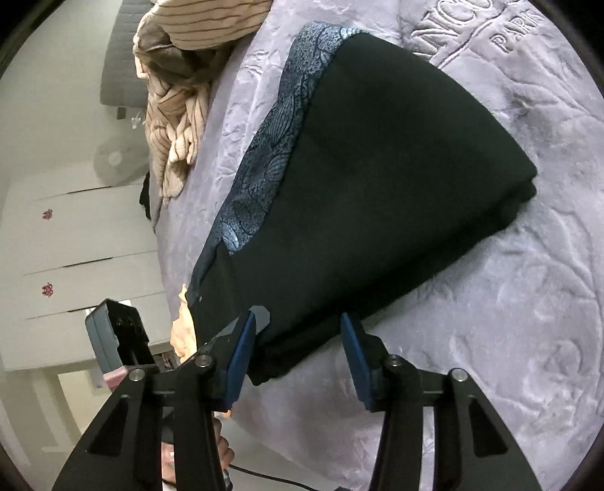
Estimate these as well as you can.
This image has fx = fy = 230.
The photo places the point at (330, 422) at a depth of 184 millimetres.
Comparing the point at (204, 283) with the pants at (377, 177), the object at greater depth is the point at (204, 283).
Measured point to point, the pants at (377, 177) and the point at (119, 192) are 2310 millimetres apart.
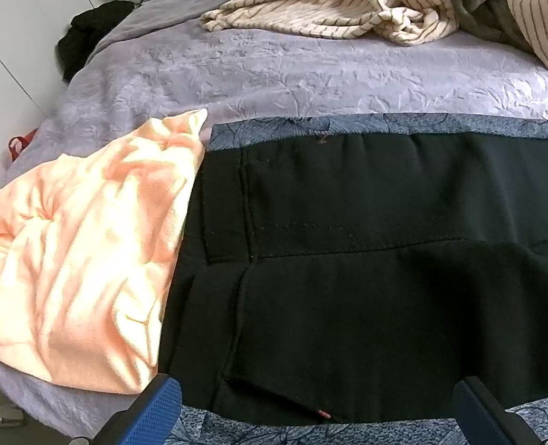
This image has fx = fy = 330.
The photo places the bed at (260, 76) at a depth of 447 millimetres.
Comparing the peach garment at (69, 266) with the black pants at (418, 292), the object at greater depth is the peach garment.
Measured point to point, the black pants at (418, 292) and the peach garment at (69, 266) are 364 millimetres apart.
